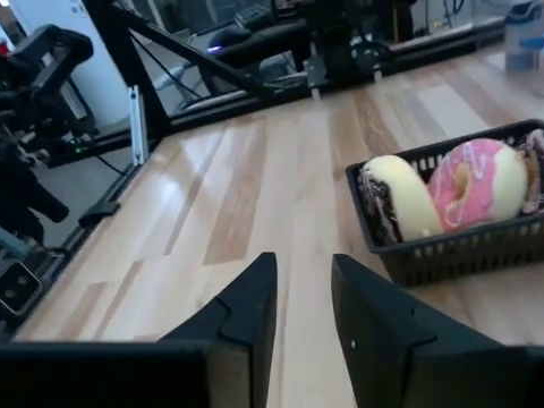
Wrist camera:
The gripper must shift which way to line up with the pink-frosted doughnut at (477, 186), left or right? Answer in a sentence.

It's right for the pink-frosted doughnut at (477, 186).

